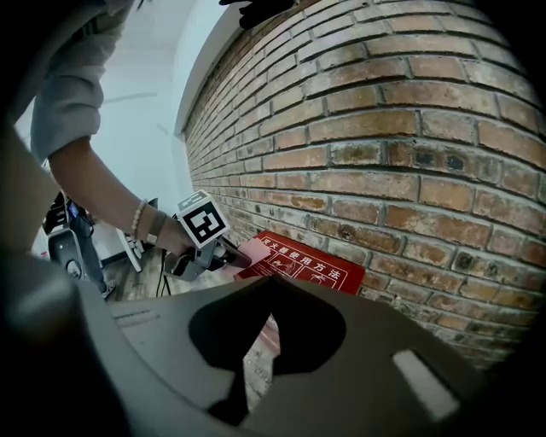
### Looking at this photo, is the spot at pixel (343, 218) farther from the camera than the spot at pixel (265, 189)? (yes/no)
No.

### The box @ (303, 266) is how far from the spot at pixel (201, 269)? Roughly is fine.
23 cm.

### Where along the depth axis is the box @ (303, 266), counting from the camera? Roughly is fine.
30 cm.

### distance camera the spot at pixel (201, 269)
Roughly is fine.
22 cm.

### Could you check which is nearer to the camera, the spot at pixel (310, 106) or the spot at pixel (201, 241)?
The spot at pixel (201, 241).

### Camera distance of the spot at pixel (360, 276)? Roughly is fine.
24 cm.

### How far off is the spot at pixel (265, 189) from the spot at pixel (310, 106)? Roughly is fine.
30 cm.

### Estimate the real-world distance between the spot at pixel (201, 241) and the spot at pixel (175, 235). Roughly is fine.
5 cm.

